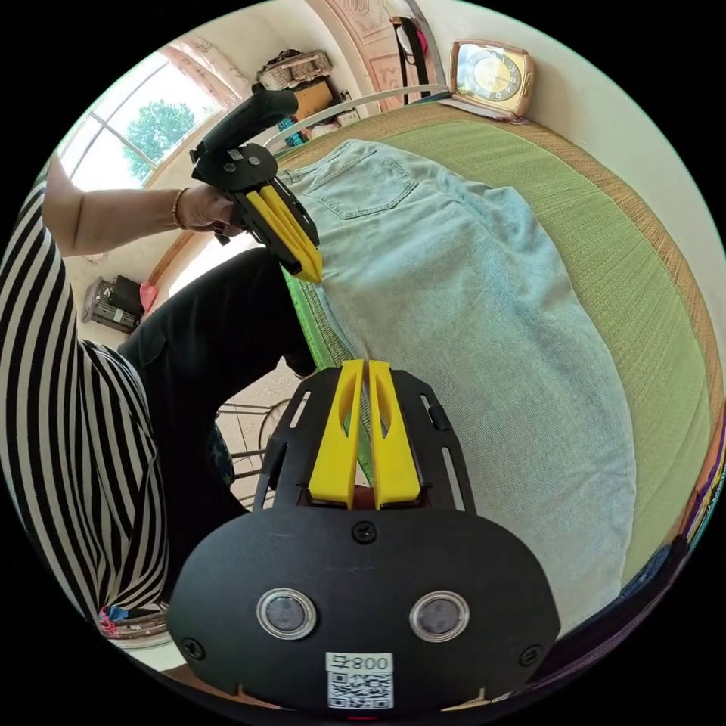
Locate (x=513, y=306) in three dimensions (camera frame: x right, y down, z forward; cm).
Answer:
(15.5, -6.6, 18.3)

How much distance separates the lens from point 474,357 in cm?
18.5

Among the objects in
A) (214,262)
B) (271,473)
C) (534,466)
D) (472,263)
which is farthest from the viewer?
(214,262)

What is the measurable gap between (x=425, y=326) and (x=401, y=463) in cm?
16.4

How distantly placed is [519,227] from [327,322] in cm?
27.7

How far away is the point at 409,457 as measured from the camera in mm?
69

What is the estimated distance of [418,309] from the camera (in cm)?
21.1

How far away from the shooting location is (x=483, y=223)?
0.207 metres

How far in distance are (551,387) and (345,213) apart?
0.349 metres

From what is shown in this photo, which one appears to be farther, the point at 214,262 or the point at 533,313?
the point at 214,262

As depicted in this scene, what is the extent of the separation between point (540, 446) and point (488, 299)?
0.154 metres

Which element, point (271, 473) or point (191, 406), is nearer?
point (271, 473)

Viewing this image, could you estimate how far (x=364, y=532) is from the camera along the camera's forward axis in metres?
0.048

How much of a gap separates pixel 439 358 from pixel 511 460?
0.117 metres

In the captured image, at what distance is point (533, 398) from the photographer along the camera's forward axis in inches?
6.29

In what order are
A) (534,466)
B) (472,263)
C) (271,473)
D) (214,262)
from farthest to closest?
(214,262), (472,263), (534,466), (271,473)

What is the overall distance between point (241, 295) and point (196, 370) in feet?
0.415

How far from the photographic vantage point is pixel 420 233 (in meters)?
0.230

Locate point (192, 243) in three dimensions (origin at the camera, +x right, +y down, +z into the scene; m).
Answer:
(-1.929, -1.407, 1.646)

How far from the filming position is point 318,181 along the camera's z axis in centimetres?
31.2

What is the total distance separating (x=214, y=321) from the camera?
0.253 meters

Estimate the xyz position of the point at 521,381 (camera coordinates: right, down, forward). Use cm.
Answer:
(14.6, 1.1, 16.7)
